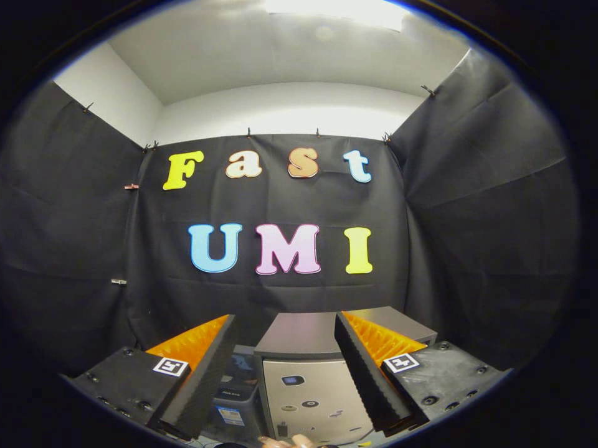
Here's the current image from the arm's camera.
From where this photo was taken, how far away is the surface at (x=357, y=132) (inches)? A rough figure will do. 57 in
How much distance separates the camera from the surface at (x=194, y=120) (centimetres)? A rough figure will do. 154 cm
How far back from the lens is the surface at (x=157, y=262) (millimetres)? 997 mm
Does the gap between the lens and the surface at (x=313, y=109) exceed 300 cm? no
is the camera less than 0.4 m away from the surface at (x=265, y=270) no
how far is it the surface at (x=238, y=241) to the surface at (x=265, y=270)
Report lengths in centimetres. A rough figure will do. 24 cm
